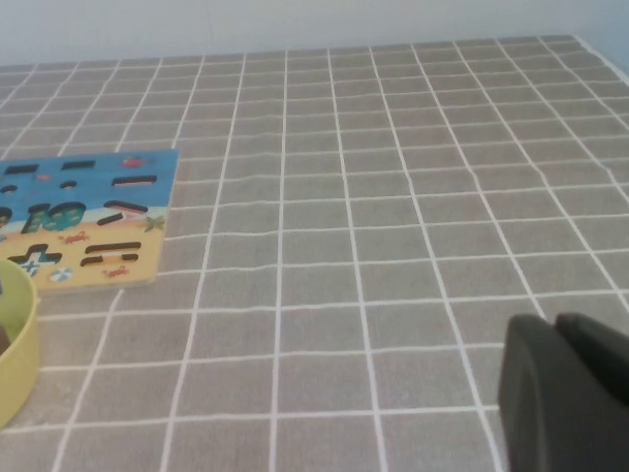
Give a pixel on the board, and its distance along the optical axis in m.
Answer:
[80, 208], 0.450 m

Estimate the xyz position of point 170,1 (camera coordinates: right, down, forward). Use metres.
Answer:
(-0.158, -0.259, 0.694)

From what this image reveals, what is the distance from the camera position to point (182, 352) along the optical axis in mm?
326

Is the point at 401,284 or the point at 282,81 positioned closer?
the point at 401,284

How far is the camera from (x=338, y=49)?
0.715 m

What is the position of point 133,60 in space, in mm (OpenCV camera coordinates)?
(-209, -204, 728)

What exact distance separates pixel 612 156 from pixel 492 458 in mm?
293

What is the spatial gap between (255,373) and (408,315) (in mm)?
89

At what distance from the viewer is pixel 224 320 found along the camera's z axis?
34.4cm

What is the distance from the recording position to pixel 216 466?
0.268 metres

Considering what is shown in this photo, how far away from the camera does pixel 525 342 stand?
0.341 feet

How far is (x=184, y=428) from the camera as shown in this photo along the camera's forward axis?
0.285m

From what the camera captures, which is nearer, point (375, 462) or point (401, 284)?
point (375, 462)

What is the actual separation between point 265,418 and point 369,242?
0.148 meters

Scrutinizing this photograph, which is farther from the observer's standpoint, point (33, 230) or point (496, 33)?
point (496, 33)

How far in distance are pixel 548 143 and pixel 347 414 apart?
308 millimetres

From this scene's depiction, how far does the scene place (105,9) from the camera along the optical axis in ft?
2.294

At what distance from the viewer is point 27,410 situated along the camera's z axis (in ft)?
0.987
